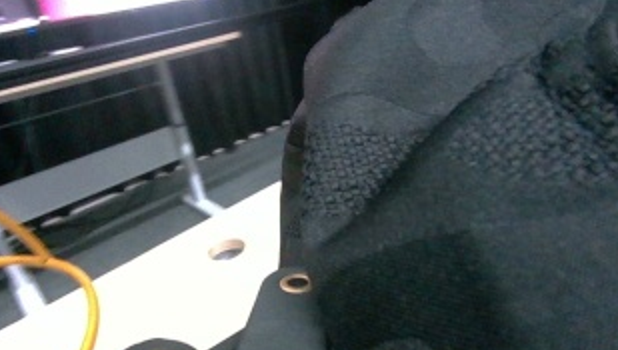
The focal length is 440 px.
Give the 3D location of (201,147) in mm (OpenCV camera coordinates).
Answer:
(-598, -153, 2427)

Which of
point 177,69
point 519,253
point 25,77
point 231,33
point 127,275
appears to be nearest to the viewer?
point 519,253

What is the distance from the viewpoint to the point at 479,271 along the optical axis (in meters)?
0.056

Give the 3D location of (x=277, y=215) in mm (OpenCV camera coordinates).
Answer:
(-44, 55, 592)

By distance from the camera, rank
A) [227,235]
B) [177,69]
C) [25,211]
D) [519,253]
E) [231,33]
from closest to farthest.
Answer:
[519,253] < [227,235] < [231,33] < [25,211] < [177,69]

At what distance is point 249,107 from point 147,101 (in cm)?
69.9

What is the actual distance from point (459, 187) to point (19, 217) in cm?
179.0

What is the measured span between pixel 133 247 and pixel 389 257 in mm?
1885

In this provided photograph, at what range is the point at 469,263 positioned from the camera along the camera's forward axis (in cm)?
5.7

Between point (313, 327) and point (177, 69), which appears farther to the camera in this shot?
point (177, 69)

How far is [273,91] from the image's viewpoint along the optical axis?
2.655 m

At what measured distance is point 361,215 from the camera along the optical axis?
0.071 m

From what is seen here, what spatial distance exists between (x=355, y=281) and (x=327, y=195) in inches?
0.65

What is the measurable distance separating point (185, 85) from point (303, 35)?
0.836m

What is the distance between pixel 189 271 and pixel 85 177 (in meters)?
1.346

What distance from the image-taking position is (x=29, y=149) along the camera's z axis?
1707 millimetres

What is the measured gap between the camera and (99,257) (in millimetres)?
1734

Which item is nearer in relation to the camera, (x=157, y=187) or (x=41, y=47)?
(x=41, y=47)

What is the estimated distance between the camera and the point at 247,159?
8.068 feet

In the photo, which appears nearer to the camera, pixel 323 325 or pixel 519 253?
pixel 519 253

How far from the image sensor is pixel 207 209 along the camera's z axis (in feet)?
6.288

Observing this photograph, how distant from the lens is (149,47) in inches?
45.61

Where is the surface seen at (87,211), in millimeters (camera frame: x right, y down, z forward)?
(-1079, 176, 2104)
